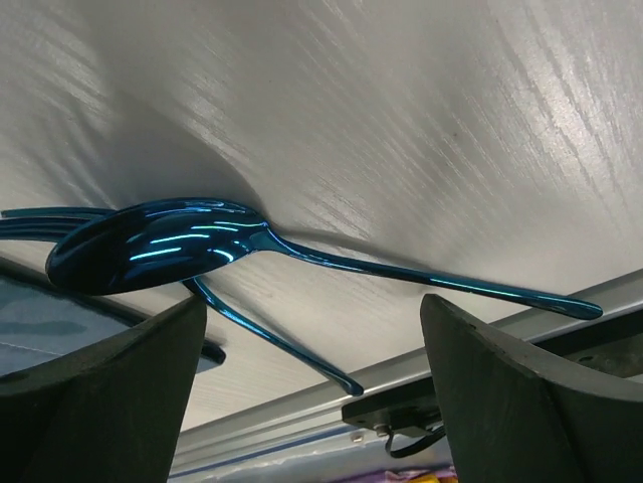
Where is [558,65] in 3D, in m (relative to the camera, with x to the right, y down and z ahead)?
(0.049, -0.037, 0.081)

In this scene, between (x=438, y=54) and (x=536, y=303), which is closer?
(x=438, y=54)

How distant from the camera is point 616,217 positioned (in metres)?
0.124

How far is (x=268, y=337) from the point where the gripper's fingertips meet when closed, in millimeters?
35

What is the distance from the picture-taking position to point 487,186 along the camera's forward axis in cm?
10.8

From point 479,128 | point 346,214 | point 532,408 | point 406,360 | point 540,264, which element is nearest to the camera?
point 532,408

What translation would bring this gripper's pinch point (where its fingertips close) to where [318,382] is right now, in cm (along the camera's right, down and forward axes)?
(0.2, 6.0, 8.0)

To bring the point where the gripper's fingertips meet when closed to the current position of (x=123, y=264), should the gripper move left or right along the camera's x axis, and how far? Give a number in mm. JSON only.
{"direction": "left", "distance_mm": 46}

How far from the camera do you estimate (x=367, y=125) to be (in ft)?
0.294

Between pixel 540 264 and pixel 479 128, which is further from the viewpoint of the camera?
pixel 540 264

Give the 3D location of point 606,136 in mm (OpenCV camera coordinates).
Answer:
(71, -27, 97)

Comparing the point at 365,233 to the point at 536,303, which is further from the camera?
the point at 536,303

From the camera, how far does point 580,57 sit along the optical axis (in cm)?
8.0

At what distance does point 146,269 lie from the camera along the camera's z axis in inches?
4.05

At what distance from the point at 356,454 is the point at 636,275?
1.040 feet

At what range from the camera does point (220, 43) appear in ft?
0.238

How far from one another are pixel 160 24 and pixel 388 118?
1.92 inches

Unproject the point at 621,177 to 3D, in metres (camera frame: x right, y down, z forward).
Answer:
(0.084, -0.019, 0.109)

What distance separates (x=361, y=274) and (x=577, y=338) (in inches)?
5.11

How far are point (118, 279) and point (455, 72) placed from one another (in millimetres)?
94

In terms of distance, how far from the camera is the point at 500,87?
0.275 feet

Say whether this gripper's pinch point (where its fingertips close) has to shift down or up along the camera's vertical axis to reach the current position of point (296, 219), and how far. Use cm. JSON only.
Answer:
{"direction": "up", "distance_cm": 2.7}

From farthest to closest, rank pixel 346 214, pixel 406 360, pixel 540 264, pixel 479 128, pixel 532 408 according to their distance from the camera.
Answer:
pixel 406 360, pixel 540 264, pixel 346 214, pixel 479 128, pixel 532 408

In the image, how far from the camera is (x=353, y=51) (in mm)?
76

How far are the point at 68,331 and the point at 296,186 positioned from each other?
117 millimetres

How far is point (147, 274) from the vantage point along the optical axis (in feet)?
0.343

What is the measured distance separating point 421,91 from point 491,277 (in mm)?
89
